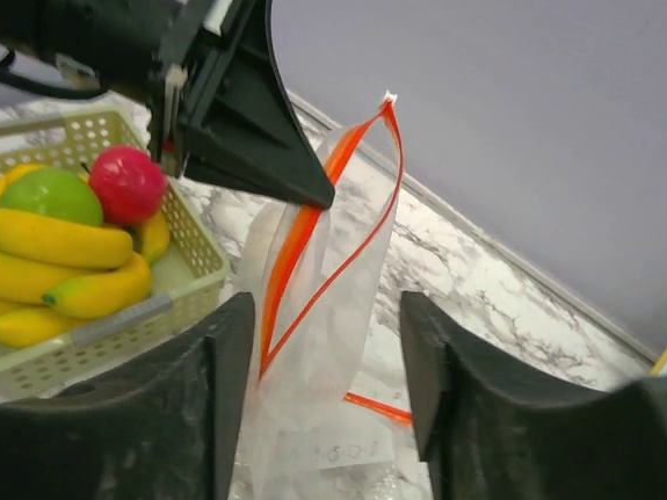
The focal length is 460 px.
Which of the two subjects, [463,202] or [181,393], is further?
[463,202]

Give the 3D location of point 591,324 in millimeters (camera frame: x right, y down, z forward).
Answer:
(350, 101, 606)

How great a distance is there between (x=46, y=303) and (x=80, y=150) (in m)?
0.301

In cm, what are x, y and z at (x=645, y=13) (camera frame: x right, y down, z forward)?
(32.2, -24.4, 45.2)

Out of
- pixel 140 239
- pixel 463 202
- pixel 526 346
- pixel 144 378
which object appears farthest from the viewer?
pixel 463 202

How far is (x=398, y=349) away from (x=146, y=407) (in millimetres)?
466

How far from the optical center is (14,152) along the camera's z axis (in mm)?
519

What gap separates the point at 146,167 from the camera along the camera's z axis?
455mm

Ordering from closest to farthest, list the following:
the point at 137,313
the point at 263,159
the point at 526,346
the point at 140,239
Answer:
the point at 263,159
the point at 137,313
the point at 140,239
the point at 526,346

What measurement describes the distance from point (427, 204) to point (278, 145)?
1.617 ft

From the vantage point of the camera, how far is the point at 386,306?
0.550 metres

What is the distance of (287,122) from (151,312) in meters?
0.231

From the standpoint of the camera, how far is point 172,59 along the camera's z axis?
19.8 cm

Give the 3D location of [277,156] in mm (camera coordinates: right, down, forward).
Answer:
(-29, -49, 237)

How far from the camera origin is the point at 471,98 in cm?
61.6

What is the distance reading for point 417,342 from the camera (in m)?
0.115

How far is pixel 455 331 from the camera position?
0.339ft

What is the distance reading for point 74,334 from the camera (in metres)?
0.359

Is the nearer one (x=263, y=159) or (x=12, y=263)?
(x=263, y=159)

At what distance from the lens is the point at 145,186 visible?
1.472 ft

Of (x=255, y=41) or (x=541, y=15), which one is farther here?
(x=541, y=15)

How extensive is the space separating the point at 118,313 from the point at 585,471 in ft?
1.284

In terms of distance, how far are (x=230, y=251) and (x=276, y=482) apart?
26.5 cm
